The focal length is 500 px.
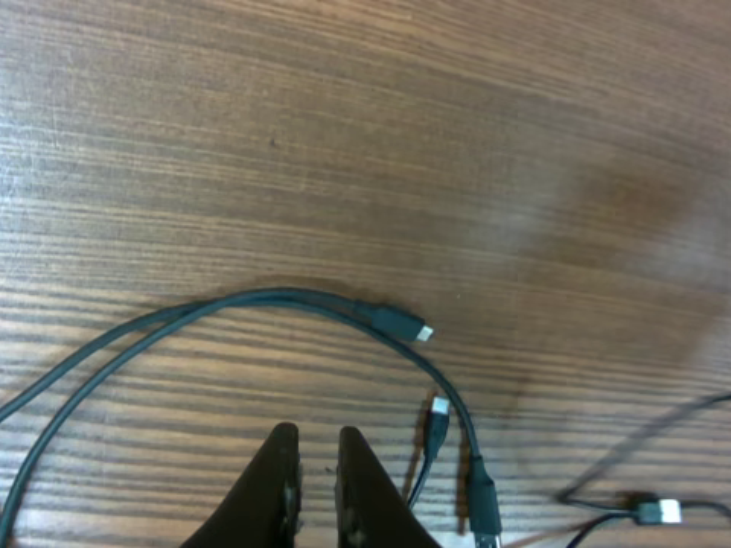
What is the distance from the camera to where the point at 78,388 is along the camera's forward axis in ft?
0.598

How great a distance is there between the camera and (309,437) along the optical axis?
0.218 metres

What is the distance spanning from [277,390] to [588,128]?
200mm

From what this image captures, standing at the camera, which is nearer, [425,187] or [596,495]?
[425,187]

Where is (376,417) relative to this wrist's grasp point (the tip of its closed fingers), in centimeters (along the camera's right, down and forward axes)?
(1.4, 3.2, 13.4)

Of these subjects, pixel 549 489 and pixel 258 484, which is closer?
pixel 258 484

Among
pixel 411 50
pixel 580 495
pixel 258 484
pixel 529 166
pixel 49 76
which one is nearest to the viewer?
pixel 258 484

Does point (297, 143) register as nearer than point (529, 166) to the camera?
Yes

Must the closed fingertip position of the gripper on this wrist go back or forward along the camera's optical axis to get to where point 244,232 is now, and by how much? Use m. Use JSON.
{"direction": "forward", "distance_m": 0.106}

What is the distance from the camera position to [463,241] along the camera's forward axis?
0.238 meters

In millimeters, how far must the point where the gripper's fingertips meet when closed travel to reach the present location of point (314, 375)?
123

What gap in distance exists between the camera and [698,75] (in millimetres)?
282

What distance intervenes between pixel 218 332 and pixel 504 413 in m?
0.148

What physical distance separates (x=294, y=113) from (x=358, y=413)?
5.30 inches

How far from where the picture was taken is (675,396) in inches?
11.60

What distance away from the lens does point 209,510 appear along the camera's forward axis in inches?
8.03

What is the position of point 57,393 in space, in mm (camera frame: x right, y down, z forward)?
(-119, 46, 180)

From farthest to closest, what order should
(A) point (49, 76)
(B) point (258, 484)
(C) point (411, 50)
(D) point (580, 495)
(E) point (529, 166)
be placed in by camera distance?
(D) point (580, 495)
(E) point (529, 166)
(C) point (411, 50)
(A) point (49, 76)
(B) point (258, 484)

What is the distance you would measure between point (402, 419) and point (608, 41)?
215mm

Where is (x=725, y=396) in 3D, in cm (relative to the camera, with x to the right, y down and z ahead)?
(21.3, 7.3, 30.9)

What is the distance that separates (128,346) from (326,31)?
0.153 metres

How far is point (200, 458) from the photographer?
0.201 metres

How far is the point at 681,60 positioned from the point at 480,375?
0.661 feet

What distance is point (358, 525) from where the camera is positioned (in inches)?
2.41

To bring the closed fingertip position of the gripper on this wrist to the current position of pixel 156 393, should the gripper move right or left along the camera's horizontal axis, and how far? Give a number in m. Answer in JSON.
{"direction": "left", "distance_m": 0.076}

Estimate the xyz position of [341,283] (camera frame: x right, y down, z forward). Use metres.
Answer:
(-0.011, 0.004, 0.218)

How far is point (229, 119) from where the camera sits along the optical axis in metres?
0.195
